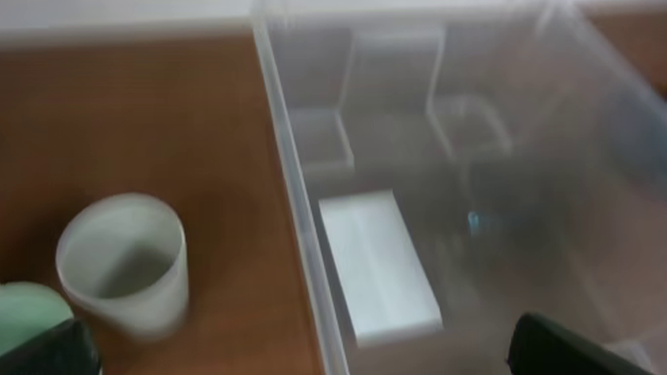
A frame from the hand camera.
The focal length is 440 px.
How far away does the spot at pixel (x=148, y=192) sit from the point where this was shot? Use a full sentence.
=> Measured from the camera, the spot at pixel (x=148, y=192) is 15.6 inches away.
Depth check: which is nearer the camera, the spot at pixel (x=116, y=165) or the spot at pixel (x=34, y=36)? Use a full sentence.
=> Comparing how far the spot at pixel (x=116, y=165) and the spot at pixel (x=34, y=36) are from the camera, the nearer is the spot at pixel (x=116, y=165).
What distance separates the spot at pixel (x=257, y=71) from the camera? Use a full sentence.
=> The camera sees the spot at pixel (x=257, y=71) at a depth of 20.2 inches.
